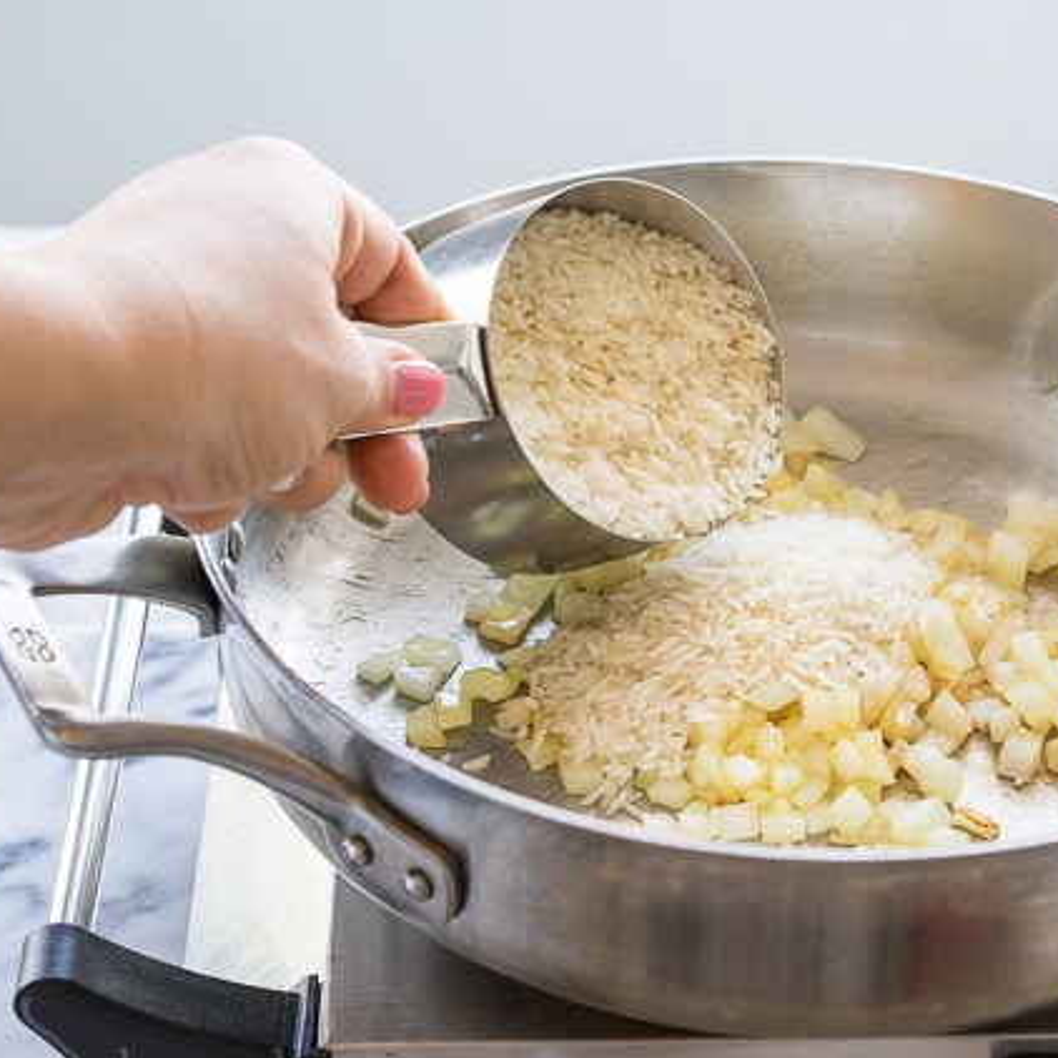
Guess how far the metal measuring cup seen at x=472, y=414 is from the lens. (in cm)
It's 65.0 centimetres away.

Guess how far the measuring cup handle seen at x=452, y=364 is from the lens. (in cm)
It's 64.4 centimetres away.

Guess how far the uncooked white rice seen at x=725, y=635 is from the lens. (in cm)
It's 68.8 centimetres away.

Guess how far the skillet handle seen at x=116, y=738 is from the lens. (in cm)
It's 56.9 centimetres away.

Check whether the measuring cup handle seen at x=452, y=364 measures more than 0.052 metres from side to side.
no

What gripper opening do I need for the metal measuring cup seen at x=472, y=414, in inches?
Just about 3.7 inches.

